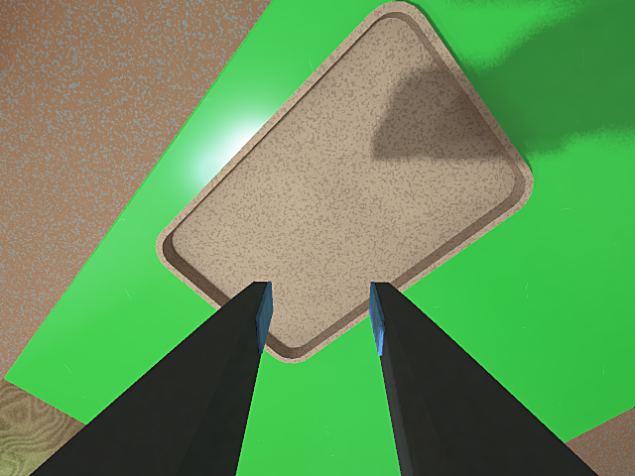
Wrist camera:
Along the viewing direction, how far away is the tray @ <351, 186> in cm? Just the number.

29.7

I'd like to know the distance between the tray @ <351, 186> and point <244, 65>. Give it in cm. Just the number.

13.5

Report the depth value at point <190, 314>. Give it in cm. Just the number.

36.4

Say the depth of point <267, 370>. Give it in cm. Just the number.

39.0

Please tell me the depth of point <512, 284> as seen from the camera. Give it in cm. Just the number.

33.2

